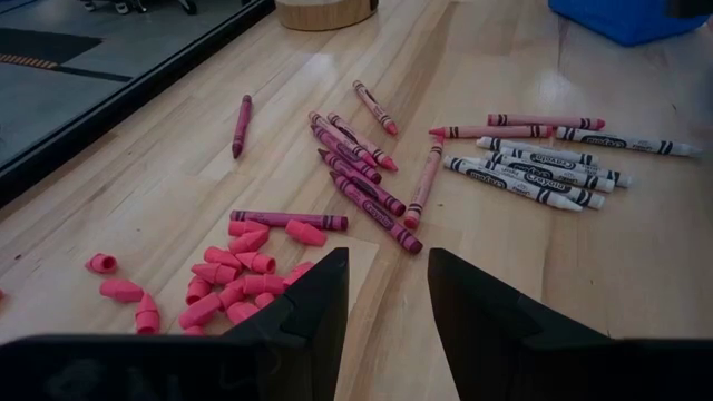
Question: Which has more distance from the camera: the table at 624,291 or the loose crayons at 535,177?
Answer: loose crayons

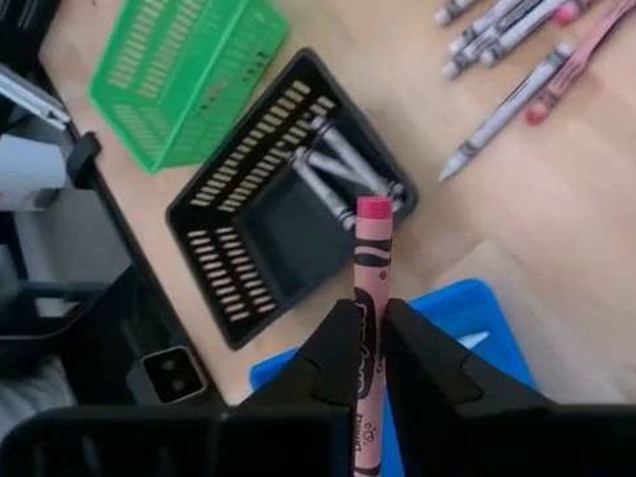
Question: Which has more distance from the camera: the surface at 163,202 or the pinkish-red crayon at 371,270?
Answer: surface at 163,202

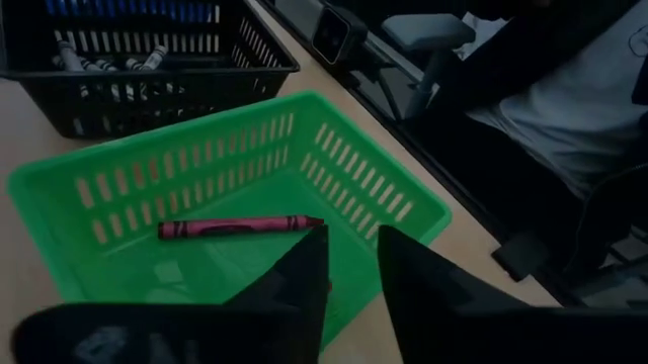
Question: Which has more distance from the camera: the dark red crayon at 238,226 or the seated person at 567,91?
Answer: seated person

